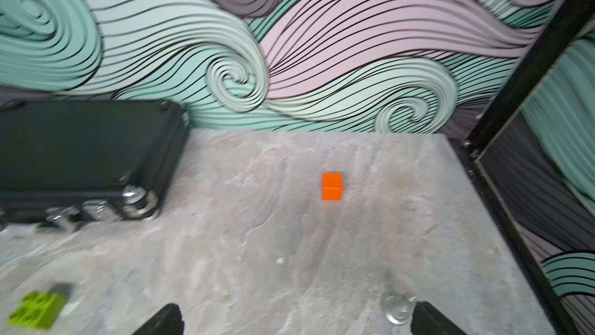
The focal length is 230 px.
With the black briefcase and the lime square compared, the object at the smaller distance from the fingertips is the lime square.
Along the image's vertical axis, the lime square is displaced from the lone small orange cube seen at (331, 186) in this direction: down.
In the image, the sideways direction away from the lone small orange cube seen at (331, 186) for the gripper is left.
